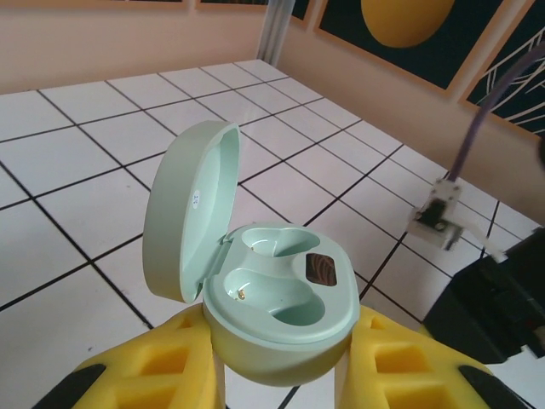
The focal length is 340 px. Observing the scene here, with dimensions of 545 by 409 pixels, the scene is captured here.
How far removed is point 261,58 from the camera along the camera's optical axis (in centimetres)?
83.6

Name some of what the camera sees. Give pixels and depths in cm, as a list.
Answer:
- mint green charging case [282, 298]: 8.7 cm

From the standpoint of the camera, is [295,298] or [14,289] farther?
[14,289]

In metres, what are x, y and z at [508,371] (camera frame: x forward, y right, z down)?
(0.336, 0.240, 0.167)

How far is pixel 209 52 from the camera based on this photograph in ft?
2.284

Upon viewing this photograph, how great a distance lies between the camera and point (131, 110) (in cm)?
49.2

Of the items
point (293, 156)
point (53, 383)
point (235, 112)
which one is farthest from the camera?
point (235, 112)

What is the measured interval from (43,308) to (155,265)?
9.50 inches

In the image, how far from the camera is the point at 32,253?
288 millimetres

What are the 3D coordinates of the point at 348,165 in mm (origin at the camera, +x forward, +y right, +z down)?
(552, 128, -67)

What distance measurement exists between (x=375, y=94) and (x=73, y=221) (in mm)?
643

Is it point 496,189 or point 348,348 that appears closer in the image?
point 348,348

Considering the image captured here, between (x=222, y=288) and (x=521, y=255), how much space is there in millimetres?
247

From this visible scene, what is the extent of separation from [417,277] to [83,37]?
56.1cm

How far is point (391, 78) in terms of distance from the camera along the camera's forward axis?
2.317 feet

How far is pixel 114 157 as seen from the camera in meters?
0.408

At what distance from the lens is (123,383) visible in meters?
0.058

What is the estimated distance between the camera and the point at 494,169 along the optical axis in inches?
25.92
